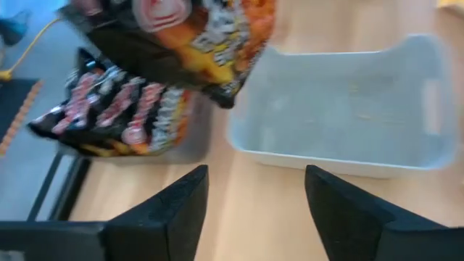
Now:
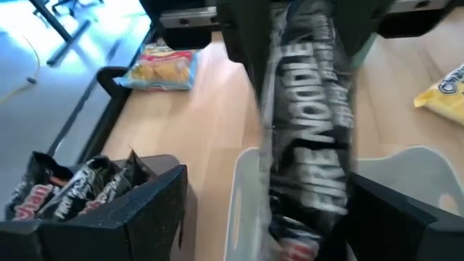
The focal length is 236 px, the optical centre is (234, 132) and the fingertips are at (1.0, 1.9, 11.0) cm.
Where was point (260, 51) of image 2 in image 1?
out of view
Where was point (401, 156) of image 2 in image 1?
[400, 46]
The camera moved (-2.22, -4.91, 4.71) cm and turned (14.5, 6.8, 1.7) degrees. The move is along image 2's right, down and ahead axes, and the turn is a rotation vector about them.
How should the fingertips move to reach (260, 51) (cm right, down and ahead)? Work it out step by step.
In image 1: out of view, so can't triangulate
Depth ≈ 13.0 cm
Right of the camera = (x - centre x) · depth / focal length = (260 - 234) · 13.0 / 236 = 1.4 cm
Down from the camera = (y - centre y) · depth / focal length = (51 - 132) · 13.0 / 236 = -4.5 cm
Offset = (right, down, depth) - fingertips = (1.4, -4.5, 13.0) - (1.0, 1.9, 11.0) = (0.4, -6.4, 2.0) cm
Is that point where the fingertips would close? no
